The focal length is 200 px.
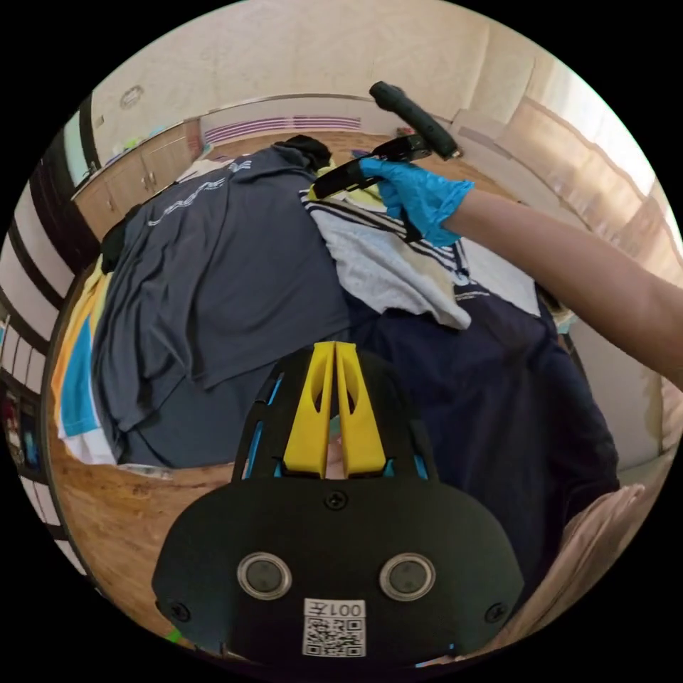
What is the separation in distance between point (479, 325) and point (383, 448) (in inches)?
10.18

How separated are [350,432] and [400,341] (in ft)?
0.510

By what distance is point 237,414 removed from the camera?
0.559ft

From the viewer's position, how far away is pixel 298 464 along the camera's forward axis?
0.197ft

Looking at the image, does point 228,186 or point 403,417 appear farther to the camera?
point 228,186

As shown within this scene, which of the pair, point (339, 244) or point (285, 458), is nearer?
point (285, 458)

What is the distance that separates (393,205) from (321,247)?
0.105 m

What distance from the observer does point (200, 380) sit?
6.29 inches

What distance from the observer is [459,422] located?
190 millimetres

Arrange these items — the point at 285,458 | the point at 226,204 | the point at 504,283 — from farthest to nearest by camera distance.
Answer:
the point at 504,283 → the point at 226,204 → the point at 285,458

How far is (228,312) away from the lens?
0.181 meters

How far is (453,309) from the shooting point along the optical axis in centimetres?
21.3

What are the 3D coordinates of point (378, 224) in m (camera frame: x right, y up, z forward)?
(0.046, 0.170, 0.248)

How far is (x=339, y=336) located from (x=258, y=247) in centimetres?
15.0

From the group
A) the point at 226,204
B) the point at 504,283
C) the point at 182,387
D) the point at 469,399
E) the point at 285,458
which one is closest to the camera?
the point at 285,458

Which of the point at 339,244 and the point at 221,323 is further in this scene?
the point at 339,244

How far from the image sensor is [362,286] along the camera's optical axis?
221mm

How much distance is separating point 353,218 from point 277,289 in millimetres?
150

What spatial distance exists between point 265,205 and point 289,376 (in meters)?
0.287

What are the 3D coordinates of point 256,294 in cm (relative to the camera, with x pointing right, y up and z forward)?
(-9.5, 5.4, 19.7)

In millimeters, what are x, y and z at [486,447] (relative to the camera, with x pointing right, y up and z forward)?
(162, -116, 178)

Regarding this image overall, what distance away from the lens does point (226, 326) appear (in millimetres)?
178

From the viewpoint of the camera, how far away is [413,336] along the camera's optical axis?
0.713ft
